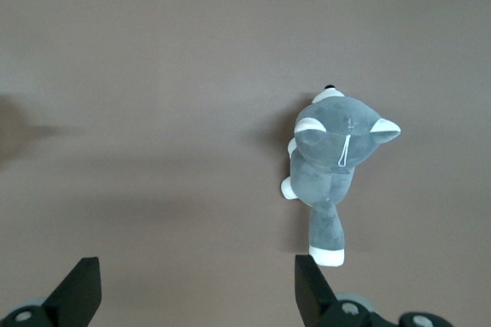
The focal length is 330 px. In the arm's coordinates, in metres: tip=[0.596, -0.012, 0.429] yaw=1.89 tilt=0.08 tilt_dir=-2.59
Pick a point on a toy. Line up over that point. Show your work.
Toy: pixel (340, 131)
Spot straight below the gripper: (216, 163)
Gap right in the image ≈ 0.168 m
Gap up in the image ≈ 0.058 m
Image right, in the arm's axes = (cos(yaw), sin(yaw)) = (cos(1.89), sin(1.89)) = (-0.314, 0.949)
Image up, in the arm's axes = (-sin(yaw), cos(yaw)) = (-0.949, -0.314)
Move = gap right × image right + gap up × image up = 0.168 × (-0.314, 0.949) + 0.058 × (-0.949, -0.314) = (-0.108, 0.141) m
Goal = tip + move = (0.596, -0.012) + (-0.108, 0.141) = (0.488, 0.129) m
Length of the move = √((-0.108)² + 0.141²) = 0.178 m
Lined up to begin with (within 0.02 m)? 0.178 ≥ 0.02, so no
